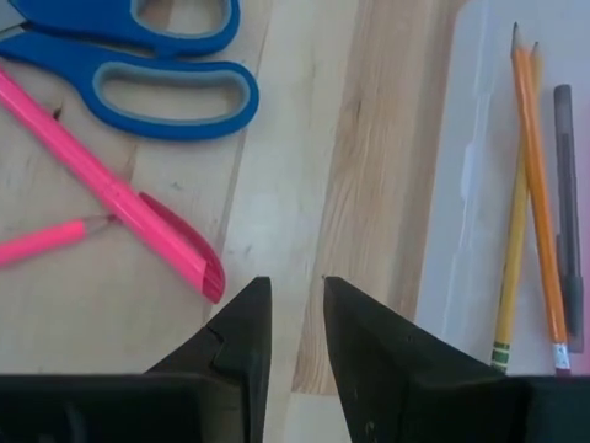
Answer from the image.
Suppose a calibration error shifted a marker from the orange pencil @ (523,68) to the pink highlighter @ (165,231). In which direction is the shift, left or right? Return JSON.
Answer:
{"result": "left"}
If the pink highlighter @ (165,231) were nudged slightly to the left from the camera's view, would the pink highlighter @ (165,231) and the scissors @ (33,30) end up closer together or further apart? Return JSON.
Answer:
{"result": "closer together"}
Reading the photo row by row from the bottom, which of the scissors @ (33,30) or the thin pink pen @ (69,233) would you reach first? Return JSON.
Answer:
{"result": "the thin pink pen"}
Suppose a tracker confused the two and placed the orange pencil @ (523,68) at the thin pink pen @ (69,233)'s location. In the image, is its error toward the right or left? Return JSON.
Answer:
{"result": "left"}
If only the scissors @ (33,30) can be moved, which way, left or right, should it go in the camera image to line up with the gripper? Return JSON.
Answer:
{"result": "right"}
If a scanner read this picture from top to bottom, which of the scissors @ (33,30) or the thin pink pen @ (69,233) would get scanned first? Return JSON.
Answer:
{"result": "the scissors"}
